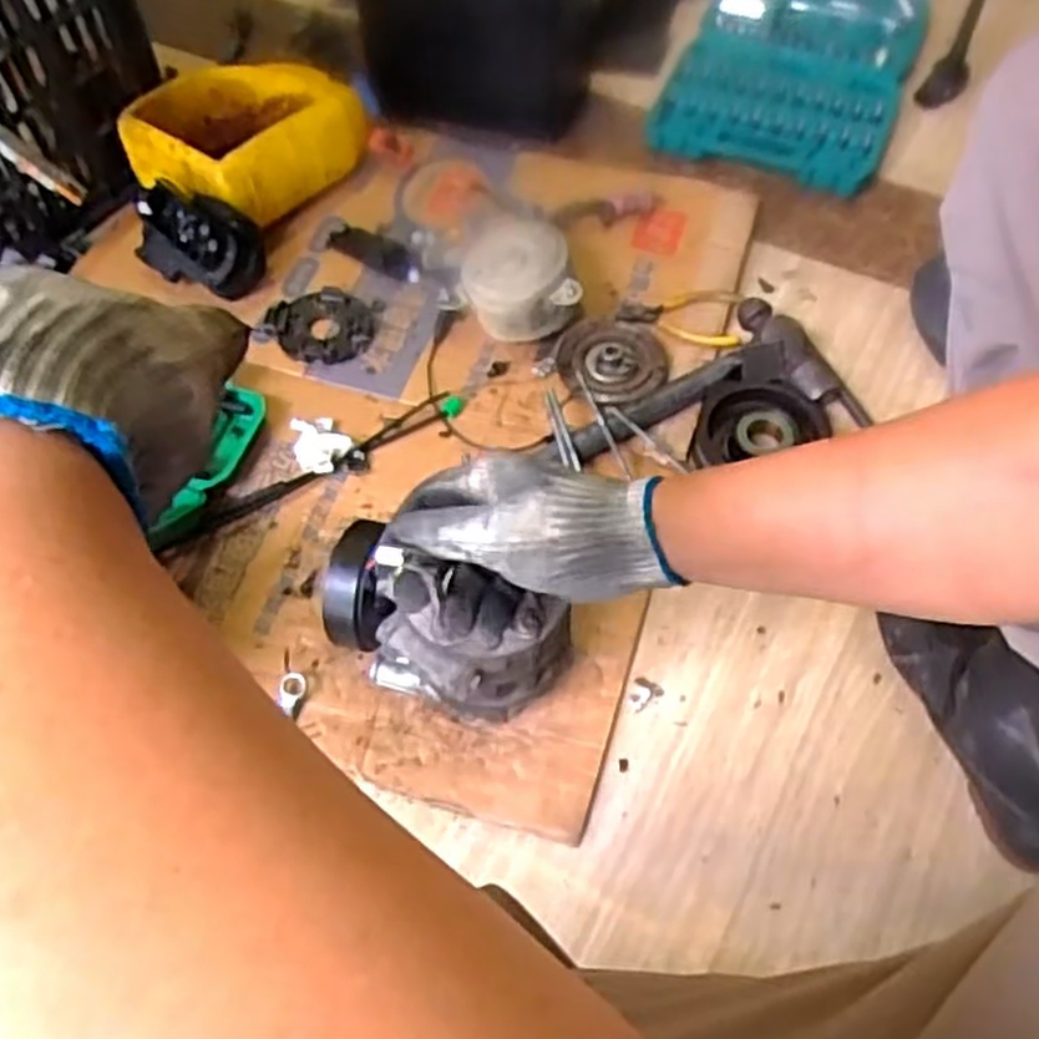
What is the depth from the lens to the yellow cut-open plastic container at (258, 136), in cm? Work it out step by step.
Edge pixels: (117, 134), (368, 134)
Physical size across the line of sight ≈ 25.2 cm
Size in pixels = 368 - 117 = 251 px
Focal length ≈ 950 px
Depth = focal length × physical size / size in pixels = 950 × 25.2 / 251 = 95.4 cm
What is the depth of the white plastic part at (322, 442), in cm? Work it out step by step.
Edge pixels: (292, 446), (354, 445)
Physical size across the line of sight ≈ 5.3 cm
Size in pixels = √((354 - 292)² + (446 - 445)²) = 62 px
Depth = focal length × physical size / size in pixels = 950 × 5.3 / 62 = 81.2 cm
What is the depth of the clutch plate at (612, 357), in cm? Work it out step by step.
Edge pixels: (555, 362), (669, 362)
Physical size across the line of sight ≈ 10.3 cm
Size in pixels = 669 - 555 = 114 px
Depth = focal length × physical size / size in pixels = 950 × 10.3 / 114 = 85.8 cm
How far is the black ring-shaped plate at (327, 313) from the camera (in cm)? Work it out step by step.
Edge pixels: (254, 330), (376, 329)
Physical size across the line of sight ≈ 11.5 cm
Size in pixels = √((376 - 254)² + (330 - 329)²) = 122 px
Depth = focal length × physical size / size in pixels = 950 × 11.5 / 122 = 89.5 cm
